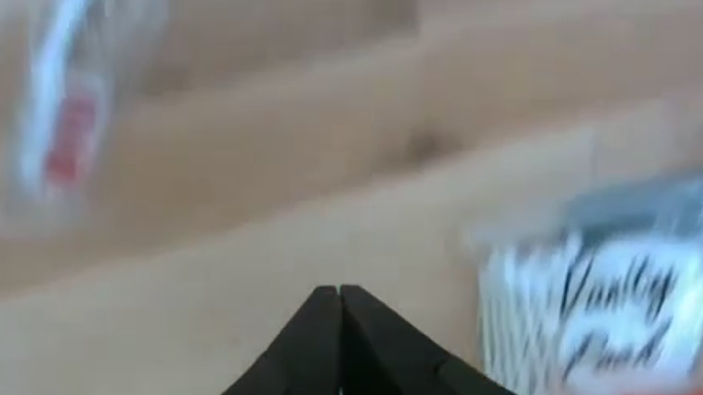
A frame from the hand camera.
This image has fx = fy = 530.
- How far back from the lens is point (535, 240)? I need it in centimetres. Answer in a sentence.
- The photo places point (535, 240) at a depth of 19.5cm.
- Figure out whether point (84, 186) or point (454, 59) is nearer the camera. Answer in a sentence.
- Between point (84, 186) and point (454, 59), the nearer to the camera turns out to be point (84, 186).
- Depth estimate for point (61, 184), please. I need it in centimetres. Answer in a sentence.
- Along the camera's viewing axis, point (61, 184) is 14.3cm out.
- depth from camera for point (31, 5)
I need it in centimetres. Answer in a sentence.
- The z-distance from the camera to point (31, 5) is 12.9cm.
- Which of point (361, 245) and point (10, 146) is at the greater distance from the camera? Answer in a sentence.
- When point (361, 245) and point (10, 146) are compared by camera distance, the farther is point (361, 245).
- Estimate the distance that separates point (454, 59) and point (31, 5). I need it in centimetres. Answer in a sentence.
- The straight-line distance between point (454, 59) and point (31, 5) is 12.1cm.
